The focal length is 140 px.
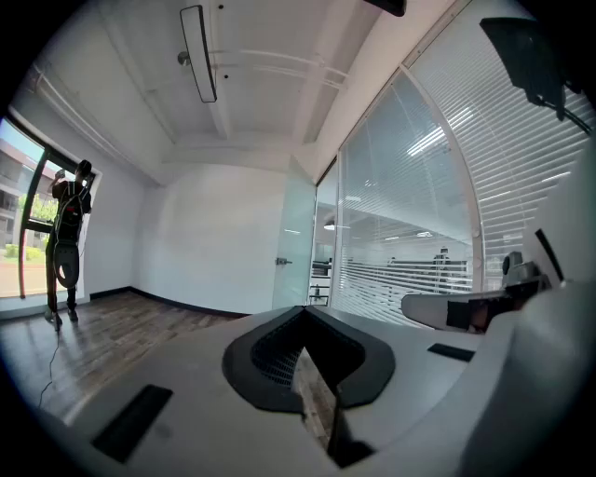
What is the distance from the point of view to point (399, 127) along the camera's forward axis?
62.7 cm

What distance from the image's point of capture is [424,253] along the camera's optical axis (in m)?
0.50

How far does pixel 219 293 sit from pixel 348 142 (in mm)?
2671

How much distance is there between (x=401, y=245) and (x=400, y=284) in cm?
19.9

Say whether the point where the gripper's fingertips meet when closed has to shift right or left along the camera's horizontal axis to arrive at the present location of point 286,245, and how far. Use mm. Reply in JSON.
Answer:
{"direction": "left", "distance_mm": 166}

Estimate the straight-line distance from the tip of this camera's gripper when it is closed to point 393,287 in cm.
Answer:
74.6

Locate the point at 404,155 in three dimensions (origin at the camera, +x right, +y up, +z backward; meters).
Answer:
(0.583, 0.464, -0.616)

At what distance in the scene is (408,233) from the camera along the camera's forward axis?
1.965 feet

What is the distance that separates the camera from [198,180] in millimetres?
2012

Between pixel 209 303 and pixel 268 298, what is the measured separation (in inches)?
37.79

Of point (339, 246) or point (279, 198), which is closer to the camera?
point (339, 246)

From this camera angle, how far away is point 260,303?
2040 mm

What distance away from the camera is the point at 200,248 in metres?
1.94

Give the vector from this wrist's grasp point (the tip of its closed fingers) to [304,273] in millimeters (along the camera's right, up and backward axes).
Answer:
(55, -466, -1888)

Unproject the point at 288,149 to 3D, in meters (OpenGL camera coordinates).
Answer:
(-0.241, 1.717, -2.472)

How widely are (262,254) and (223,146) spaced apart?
218.4 centimetres

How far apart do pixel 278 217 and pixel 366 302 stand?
1770 mm

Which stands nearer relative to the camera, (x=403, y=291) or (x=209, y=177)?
(x=403, y=291)

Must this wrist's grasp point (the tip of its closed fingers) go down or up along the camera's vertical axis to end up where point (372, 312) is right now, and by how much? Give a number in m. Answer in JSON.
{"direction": "down", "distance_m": 0.405}

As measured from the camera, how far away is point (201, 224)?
1.97 metres

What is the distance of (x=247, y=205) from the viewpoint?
84.40 inches

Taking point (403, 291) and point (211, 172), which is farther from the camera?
point (211, 172)

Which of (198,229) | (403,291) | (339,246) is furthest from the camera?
(198,229)

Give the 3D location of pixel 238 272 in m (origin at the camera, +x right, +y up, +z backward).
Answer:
(-0.948, -0.537, -2.027)

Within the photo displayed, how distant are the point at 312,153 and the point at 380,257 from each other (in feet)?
8.41

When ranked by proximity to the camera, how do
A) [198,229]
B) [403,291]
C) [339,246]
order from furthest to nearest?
[198,229] > [339,246] > [403,291]

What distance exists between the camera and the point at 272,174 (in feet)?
7.47
